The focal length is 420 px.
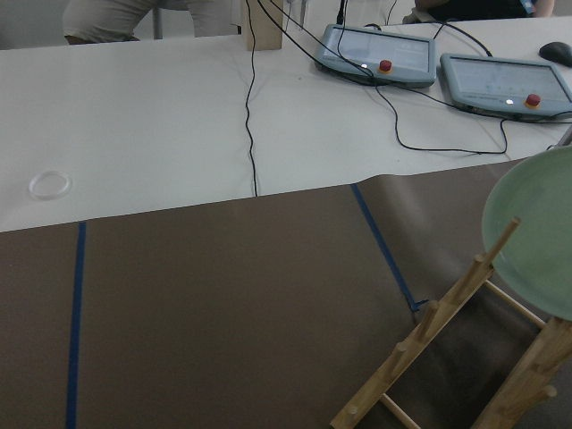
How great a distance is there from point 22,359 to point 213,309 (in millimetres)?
213

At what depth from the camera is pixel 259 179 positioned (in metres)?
0.797

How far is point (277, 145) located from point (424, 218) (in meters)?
0.362

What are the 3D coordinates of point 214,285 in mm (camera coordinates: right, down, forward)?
(-91, 88, 530)

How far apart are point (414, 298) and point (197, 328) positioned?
273 millimetres

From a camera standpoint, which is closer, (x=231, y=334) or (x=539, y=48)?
(x=231, y=334)

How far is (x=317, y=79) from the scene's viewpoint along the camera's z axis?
102.5cm

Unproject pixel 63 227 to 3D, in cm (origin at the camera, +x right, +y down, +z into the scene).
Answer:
(-30.8, 1.5, 57.4)

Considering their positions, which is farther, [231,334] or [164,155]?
[164,155]

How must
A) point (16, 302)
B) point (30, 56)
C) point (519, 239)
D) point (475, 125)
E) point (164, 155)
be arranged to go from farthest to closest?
point (30, 56) → point (475, 125) → point (164, 155) → point (16, 302) → point (519, 239)

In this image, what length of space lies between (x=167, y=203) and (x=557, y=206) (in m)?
0.590

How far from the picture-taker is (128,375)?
1.488 feet

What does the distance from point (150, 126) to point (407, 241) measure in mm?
588

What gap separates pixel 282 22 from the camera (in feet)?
3.477

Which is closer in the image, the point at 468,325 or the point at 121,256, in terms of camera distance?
the point at 468,325

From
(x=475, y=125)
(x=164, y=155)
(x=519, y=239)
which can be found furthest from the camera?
(x=475, y=125)

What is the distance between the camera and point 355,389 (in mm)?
456

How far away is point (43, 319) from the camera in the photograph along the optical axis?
48.9 centimetres

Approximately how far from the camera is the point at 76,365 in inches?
18.00

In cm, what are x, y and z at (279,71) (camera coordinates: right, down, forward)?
(-1.8, -36.1, 103.5)

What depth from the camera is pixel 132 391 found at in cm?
44.4

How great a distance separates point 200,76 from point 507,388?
88.5 centimetres

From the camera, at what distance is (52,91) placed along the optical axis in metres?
0.932
